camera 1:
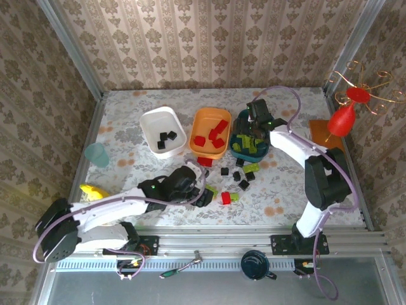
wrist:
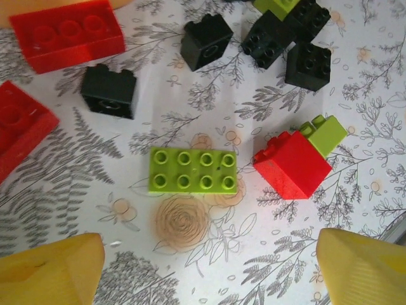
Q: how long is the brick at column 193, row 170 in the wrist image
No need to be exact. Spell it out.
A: six centimetres
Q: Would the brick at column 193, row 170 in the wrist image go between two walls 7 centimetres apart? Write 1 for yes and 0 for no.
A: 1
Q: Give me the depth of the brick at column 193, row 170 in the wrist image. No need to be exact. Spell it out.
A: eighteen centimetres
